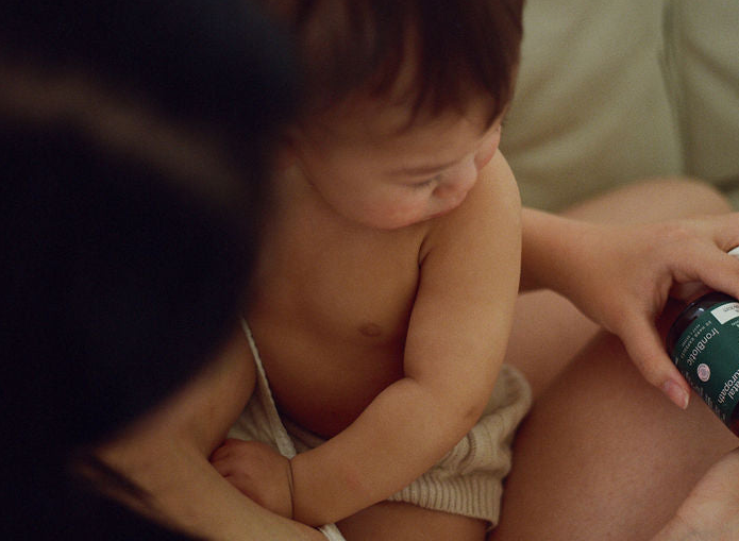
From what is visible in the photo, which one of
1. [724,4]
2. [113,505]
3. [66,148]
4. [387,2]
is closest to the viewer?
[66,148]

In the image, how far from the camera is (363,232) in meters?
0.61

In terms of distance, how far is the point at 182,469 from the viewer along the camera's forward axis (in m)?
0.45

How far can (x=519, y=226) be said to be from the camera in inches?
24.5

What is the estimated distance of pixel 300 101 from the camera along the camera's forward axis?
333 mm

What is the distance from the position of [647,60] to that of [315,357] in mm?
615

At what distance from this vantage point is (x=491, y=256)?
0.60 m

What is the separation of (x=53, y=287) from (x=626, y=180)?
89 cm

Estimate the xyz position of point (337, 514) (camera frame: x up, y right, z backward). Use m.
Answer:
(-0.19, -0.02, -0.58)

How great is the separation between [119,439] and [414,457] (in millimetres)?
296

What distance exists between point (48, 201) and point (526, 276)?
0.58 m

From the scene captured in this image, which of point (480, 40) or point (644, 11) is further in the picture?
point (644, 11)

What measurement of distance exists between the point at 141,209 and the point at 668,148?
899mm

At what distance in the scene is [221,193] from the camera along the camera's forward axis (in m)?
0.29

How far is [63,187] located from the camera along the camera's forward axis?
27cm

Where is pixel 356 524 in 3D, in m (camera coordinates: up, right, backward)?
(-0.22, -0.01, -0.65)

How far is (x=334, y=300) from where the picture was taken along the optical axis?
63 centimetres

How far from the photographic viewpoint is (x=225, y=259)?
11.8 inches

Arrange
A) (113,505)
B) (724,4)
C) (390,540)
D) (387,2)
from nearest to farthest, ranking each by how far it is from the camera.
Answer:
(113,505), (387,2), (390,540), (724,4)

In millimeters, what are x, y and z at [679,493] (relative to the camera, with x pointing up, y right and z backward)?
(-189, 263, -617)

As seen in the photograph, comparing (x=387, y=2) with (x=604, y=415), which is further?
(x=604, y=415)

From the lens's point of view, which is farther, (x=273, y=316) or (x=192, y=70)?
(x=273, y=316)

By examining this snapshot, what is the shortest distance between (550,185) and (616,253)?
13.6 inches
